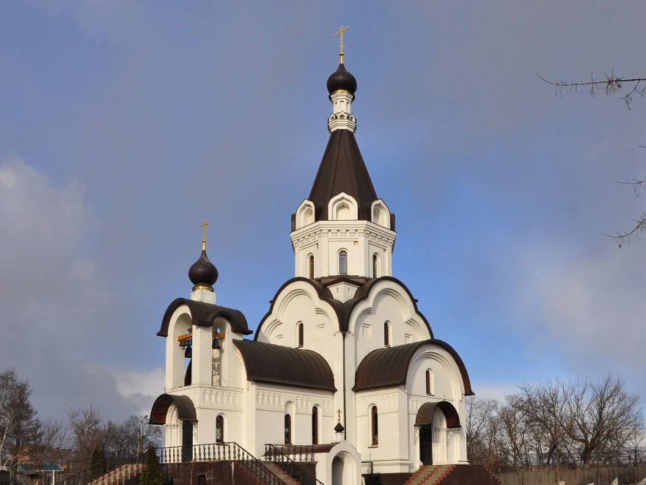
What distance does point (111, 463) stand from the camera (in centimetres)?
2666

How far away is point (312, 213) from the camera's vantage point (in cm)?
3241

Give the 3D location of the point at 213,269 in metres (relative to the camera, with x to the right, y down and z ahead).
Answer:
(-4.22, 1.05, 29.58)

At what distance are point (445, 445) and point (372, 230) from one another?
921 cm

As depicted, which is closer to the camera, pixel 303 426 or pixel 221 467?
pixel 221 467

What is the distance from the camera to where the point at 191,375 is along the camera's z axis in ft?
92.8

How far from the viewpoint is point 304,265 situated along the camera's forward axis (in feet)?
107

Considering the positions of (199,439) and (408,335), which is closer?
(199,439)

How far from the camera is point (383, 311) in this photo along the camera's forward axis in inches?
1200

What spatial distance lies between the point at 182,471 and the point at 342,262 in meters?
11.6

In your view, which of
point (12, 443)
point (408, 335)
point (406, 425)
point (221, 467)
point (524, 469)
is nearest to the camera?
point (221, 467)

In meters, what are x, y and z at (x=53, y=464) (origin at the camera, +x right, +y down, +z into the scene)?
(-18.69, 15.41, 53.27)

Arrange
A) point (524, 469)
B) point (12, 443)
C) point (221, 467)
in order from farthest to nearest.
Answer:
1. point (12, 443)
2. point (524, 469)
3. point (221, 467)

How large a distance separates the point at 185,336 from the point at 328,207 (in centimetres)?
828

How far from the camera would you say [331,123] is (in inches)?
1358

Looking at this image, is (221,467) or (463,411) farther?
(463,411)

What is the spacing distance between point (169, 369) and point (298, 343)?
5.45 m

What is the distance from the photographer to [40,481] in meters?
36.2

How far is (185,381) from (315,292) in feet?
19.7

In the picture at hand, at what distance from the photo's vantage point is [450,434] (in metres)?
28.4

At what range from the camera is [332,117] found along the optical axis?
34.6 metres

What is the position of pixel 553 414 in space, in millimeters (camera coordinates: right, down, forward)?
(12742, 9541, 41367)

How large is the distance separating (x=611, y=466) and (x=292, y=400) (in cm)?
1648
